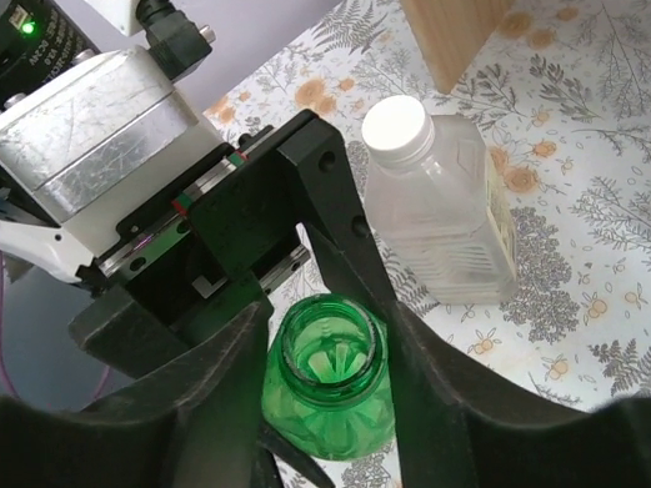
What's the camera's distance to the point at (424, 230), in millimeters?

318

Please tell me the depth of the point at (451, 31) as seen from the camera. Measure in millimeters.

512

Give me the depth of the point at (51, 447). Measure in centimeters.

4.3

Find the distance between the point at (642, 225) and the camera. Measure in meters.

0.408

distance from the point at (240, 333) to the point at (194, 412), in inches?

1.6

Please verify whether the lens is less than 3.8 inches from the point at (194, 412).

Yes

